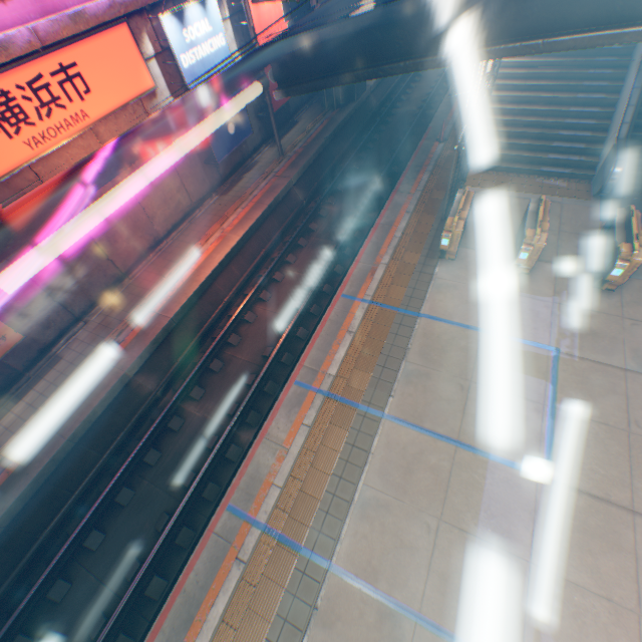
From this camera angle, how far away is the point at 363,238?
42.2 feet

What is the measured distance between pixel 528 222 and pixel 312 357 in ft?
22.7

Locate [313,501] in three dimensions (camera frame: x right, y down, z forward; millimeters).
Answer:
(-151, 3618, 6449)

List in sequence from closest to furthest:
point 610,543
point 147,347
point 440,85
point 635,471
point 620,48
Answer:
1. point 610,543
2. point 635,471
3. point 147,347
4. point 620,48
5. point 440,85

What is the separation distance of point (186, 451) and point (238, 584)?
3763 millimetres

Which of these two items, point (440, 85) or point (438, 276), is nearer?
point (438, 276)

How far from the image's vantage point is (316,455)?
6.96 meters

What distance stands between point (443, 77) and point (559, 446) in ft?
77.8

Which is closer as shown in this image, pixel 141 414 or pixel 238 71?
pixel 238 71

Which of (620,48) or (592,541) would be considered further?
(620,48)

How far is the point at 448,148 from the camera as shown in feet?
44.8

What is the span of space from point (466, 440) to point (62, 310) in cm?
1159

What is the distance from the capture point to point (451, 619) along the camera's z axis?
516 centimetres

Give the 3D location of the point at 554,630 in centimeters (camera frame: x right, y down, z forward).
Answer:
(359, 476, 494)

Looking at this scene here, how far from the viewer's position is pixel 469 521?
589 cm

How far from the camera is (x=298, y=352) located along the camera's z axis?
10.1m

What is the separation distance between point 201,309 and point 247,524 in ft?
22.6

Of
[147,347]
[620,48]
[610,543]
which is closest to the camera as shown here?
[610,543]

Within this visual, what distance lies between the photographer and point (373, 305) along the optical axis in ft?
30.1

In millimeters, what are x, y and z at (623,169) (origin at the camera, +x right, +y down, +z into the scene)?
(9024, -4535, 9578)

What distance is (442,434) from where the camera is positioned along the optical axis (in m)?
6.85

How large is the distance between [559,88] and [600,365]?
10.5 m

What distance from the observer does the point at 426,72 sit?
22.3 meters
